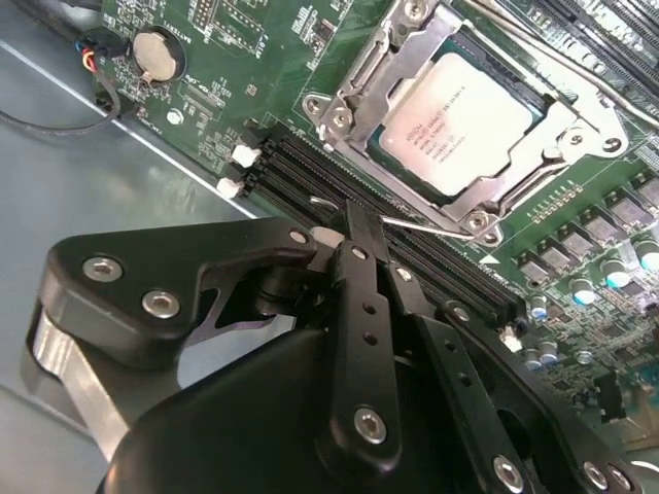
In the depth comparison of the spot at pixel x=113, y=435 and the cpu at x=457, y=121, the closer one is the spot at pixel x=113, y=435.
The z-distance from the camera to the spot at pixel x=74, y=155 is 6.9 inches.
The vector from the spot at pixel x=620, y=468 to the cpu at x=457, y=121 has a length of 4.4 inches.
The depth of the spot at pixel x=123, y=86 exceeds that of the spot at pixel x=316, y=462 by 5.2 inches.
